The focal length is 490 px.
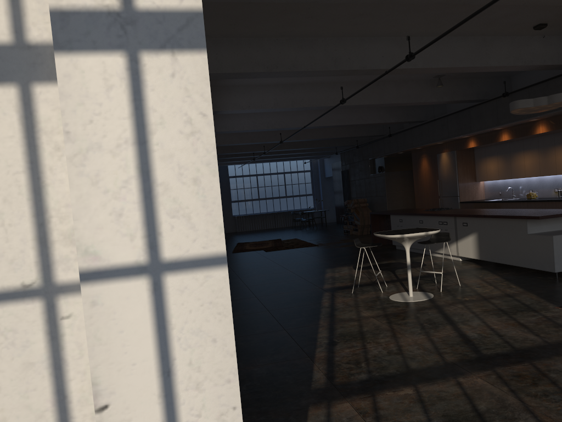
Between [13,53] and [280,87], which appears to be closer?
[13,53]

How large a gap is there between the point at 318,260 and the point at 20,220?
34.5 ft

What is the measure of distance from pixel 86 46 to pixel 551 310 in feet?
18.8

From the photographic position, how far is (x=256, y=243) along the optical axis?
1778 centimetres

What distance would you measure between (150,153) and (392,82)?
1025 centimetres

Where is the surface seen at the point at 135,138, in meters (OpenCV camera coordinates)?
(-0.46, -0.23, 1.36)

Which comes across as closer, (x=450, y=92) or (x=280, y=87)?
(x=280, y=87)

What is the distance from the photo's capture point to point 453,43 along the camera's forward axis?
7993 millimetres

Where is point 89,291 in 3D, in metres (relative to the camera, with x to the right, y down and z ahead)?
(-0.58, 0.19, 1.34)

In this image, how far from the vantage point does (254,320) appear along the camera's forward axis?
6.42 metres

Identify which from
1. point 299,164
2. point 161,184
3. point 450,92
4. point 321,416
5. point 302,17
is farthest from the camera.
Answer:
point 299,164

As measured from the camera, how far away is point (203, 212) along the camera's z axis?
1409mm

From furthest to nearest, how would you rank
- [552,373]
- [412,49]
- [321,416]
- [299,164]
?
[299,164], [412,49], [552,373], [321,416]

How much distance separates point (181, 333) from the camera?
4.60ft

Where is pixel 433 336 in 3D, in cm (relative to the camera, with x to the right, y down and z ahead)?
(138, 119, 508)

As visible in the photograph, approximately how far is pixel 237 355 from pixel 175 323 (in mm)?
3804

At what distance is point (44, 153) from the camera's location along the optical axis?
1.42 metres

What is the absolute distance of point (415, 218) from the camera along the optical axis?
11.3m

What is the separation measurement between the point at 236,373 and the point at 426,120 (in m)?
13.9

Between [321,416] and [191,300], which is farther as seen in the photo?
[321,416]

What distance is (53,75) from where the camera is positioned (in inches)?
56.0

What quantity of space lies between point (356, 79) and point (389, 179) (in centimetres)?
665

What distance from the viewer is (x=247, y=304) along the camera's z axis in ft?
24.6
